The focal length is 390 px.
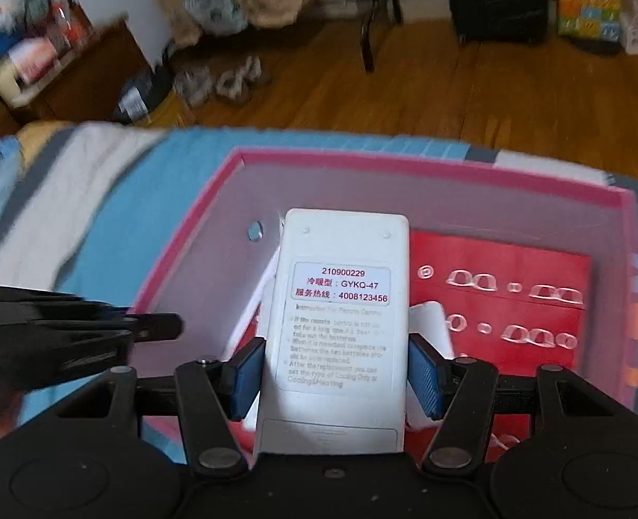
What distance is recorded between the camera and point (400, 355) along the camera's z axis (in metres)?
0.12

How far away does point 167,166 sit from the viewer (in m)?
0.52

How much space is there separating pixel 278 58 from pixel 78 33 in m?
0.82

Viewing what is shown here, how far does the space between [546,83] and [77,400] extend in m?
1.35

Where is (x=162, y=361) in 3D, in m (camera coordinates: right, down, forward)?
(-0.116, 0.075, 0.266)

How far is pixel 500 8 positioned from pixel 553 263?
1261mm

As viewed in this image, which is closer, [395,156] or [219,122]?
[395,156]

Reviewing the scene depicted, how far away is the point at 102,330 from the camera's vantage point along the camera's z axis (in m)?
0.20

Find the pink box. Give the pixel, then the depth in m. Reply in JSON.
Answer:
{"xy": [444, 172], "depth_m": 0.230}

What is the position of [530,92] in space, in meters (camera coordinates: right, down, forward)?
(0.645, -0.513, 1.001)

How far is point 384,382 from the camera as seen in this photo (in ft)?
0.40

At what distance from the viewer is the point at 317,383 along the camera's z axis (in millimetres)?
124

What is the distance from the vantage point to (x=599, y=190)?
17.6cm

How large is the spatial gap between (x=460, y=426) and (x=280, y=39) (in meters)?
1.82

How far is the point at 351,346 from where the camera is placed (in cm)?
12.7

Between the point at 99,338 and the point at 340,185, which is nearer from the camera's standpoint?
the point at 99,338

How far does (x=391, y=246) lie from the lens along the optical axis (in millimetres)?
141

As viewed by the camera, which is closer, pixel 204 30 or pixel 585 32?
pixel 585 32

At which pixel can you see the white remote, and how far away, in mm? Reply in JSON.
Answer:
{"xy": [339, 322], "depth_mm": 131}
